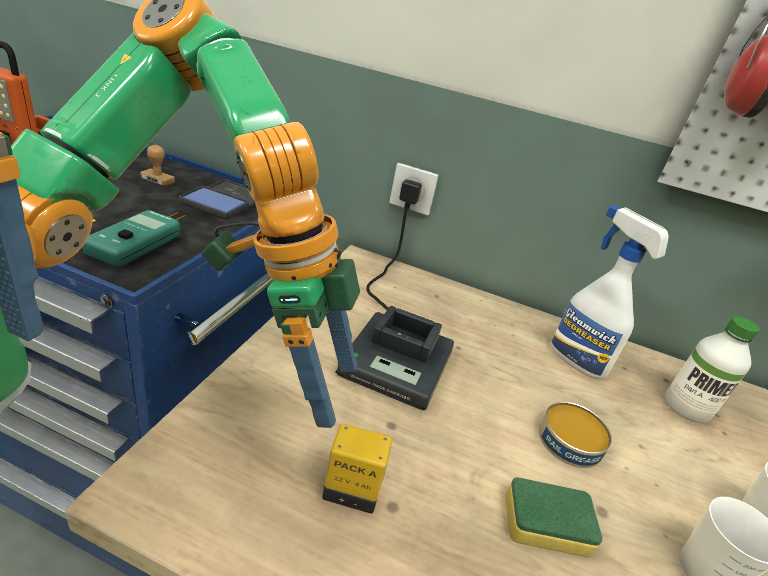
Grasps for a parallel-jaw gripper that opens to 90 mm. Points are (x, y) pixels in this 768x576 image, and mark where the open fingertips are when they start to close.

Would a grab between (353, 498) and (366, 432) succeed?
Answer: Yes

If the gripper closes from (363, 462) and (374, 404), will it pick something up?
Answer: No

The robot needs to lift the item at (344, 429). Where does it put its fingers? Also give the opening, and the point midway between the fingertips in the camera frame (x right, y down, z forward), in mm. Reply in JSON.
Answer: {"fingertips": [[319, 461], [395, 464]], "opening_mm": 83, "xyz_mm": [-28, 190, 540]}

